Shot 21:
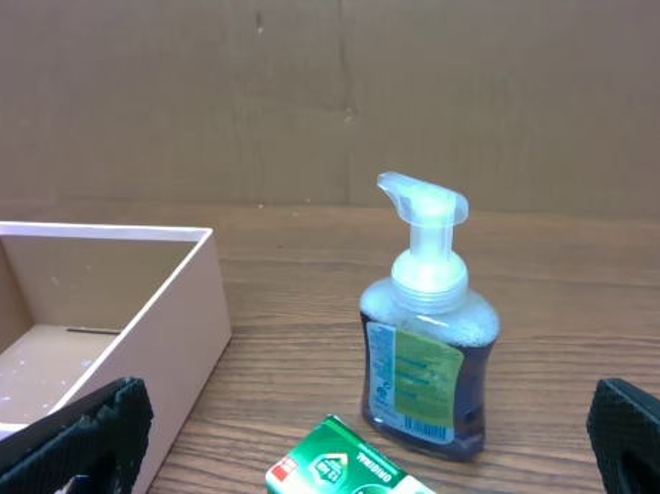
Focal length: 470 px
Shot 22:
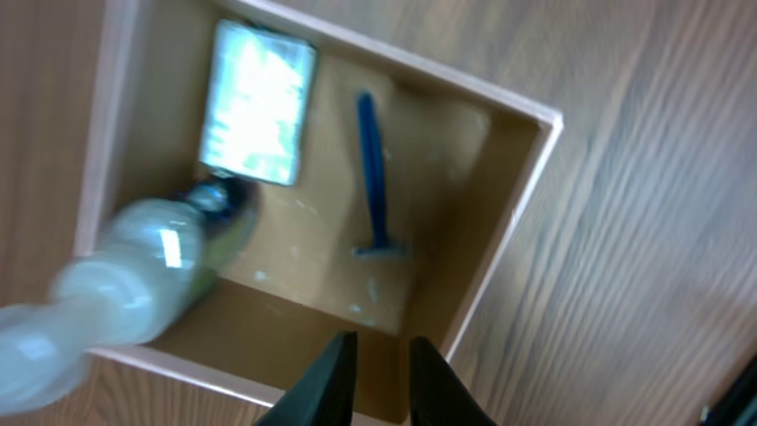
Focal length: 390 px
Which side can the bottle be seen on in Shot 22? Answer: left
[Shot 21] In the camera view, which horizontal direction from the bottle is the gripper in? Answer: left
